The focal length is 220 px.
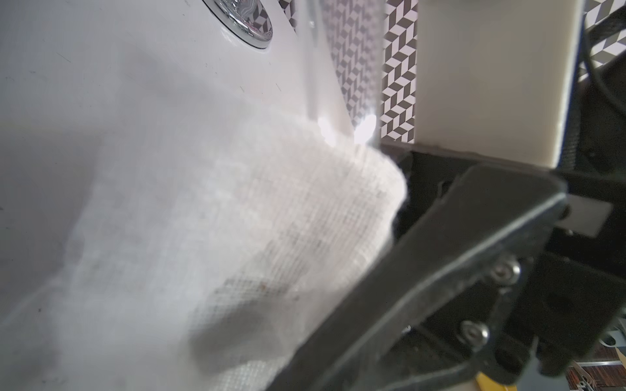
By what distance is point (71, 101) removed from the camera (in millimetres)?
168

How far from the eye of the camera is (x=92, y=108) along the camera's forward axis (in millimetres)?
177

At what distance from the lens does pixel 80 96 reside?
0.173m

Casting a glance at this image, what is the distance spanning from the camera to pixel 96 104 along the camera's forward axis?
0.180 meters

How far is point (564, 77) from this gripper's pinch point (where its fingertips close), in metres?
0.111

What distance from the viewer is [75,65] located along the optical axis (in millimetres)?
179

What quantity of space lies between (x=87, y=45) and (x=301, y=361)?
299 millimetres

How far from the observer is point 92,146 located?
0.168m

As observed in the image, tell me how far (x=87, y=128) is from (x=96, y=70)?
0.058m

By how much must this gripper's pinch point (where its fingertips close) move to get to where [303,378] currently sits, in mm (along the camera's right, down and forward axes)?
(-5, -20, -53)

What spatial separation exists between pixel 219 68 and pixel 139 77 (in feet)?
0.382

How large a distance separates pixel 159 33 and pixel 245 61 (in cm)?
13.3

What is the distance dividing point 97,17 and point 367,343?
0.338 metres

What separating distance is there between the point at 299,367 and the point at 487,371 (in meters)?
0.069

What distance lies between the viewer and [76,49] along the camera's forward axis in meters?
0.183

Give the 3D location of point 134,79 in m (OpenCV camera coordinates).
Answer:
(-0.189, -0.117, 0.211)

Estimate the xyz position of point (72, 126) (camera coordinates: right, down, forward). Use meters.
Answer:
(-0.193, -0.057, 0.164)

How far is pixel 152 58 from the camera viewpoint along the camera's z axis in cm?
23.4

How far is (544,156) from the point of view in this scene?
2.71 inches

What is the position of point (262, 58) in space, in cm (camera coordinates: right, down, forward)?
(-12.7, -26.5, 41.1)
